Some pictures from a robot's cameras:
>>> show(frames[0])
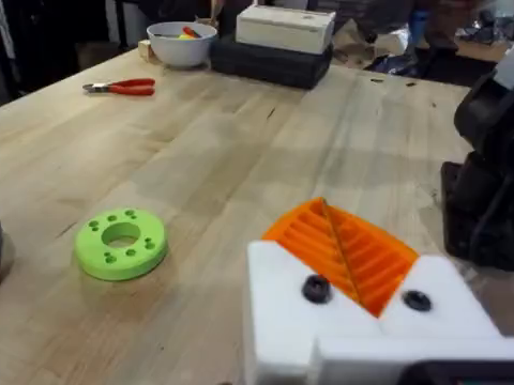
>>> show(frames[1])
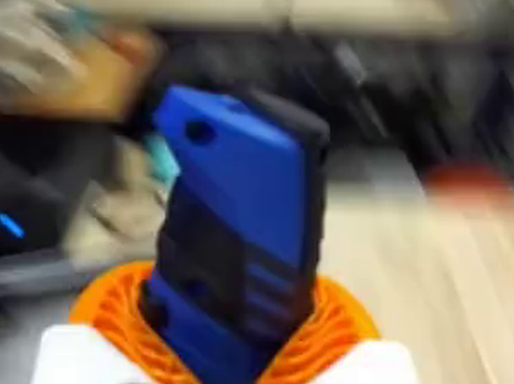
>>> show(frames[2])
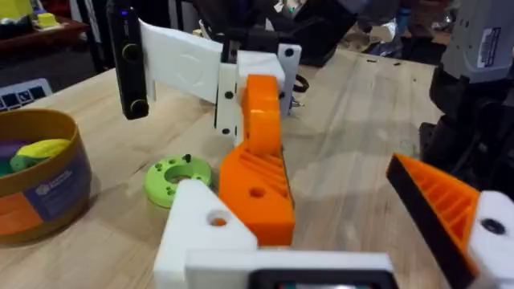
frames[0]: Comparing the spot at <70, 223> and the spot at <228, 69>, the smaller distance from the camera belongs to the spot at <70, 223>.
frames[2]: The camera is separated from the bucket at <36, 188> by 11.1 inches.
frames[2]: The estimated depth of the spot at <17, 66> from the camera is 109.6 inches.
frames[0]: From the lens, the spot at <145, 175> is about 19.7 inches away.
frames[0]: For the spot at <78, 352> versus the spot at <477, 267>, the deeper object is the spot at <477, 267>.
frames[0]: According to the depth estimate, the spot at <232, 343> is 12.4 inches from the camera.
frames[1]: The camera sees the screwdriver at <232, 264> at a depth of 6.5 inches.
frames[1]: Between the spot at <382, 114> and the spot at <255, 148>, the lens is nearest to the spot at <255, 148>.
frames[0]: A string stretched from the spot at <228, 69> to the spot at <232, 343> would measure 25.4 inches.
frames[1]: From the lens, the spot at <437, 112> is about 87.2 inches away.
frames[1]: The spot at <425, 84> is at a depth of 88.4 inches.
